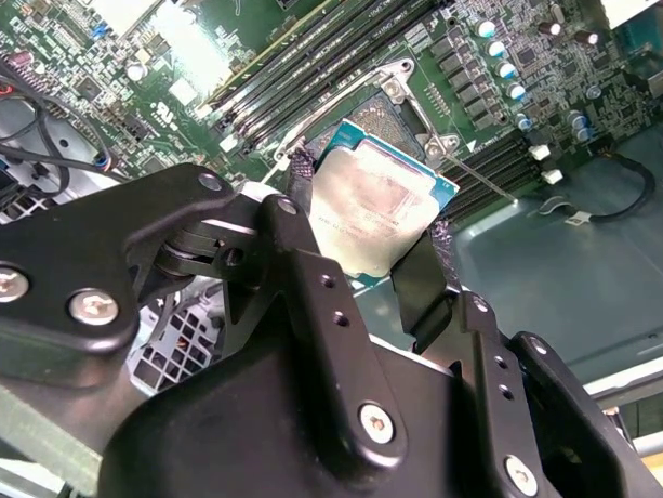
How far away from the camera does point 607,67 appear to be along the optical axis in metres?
0.241

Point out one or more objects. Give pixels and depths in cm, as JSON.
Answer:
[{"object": "cpu", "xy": [363, 214], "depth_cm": 14.3}, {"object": "thin metal lever", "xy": [474, 174], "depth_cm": 28.1}]

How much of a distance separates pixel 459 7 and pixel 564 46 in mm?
64

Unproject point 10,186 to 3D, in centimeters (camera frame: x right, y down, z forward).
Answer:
(-18.3, -3.6, 24.1)

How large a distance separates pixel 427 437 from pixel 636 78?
0.849ft

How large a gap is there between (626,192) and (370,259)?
7.02 inches

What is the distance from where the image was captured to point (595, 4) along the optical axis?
20.9 centimetres

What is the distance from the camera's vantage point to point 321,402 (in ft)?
0.211

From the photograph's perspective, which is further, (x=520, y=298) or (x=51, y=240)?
(x=520, y=298)

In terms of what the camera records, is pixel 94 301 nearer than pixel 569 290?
Yes

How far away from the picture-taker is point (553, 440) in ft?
0.317

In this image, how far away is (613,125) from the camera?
0.852 feet

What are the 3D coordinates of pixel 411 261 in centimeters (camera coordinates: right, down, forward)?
(2.8, 0.4, 14.9)

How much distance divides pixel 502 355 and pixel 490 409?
23 mm

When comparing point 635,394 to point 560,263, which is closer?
point 635,394

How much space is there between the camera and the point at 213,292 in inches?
14.53

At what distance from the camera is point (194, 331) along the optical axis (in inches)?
14.27

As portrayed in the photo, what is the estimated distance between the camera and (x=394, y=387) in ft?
0.266
